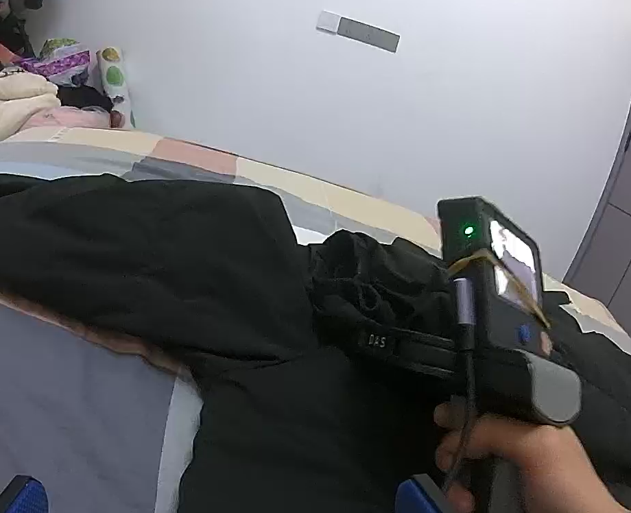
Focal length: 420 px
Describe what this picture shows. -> A hand grips a black handheld device with a screen and a glowing green light, above a black garment spread out on a bed with a multicoloured cover, against a plain pale wall.
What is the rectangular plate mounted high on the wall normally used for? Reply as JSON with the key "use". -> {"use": "switching lights or plugging in electrical devices"}
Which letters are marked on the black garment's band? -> DAS
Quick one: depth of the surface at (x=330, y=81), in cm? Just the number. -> 175
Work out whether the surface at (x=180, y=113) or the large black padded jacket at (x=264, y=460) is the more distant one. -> surface at (x=180, y=113)
